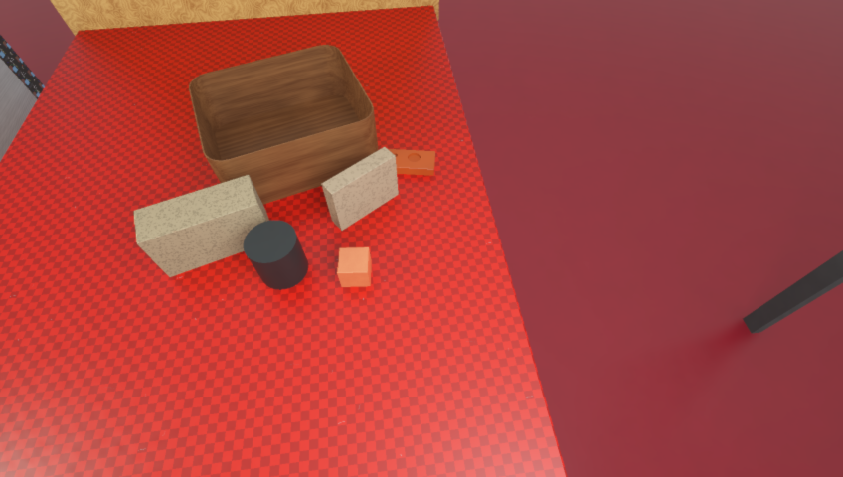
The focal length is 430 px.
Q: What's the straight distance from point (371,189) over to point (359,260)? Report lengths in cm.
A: 9.7 cm
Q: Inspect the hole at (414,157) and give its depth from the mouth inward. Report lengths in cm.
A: 0.4 cm
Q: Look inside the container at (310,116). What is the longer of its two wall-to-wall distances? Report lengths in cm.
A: 20.3 cm
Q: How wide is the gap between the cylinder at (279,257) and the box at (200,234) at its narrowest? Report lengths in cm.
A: 1.7 cm
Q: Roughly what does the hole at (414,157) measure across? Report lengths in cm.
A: 1.7 cm
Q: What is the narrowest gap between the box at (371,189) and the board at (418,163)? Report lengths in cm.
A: 2.3 cm
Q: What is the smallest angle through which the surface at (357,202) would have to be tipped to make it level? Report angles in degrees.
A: 90°
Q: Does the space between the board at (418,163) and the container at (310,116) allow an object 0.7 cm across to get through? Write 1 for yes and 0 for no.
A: 1
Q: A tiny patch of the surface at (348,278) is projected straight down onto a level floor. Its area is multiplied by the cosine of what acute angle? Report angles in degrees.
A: 90°
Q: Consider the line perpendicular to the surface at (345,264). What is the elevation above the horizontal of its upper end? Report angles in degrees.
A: 90°
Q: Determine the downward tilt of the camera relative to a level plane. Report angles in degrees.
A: 55°
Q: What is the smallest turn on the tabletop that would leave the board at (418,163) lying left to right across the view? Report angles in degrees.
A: 4°
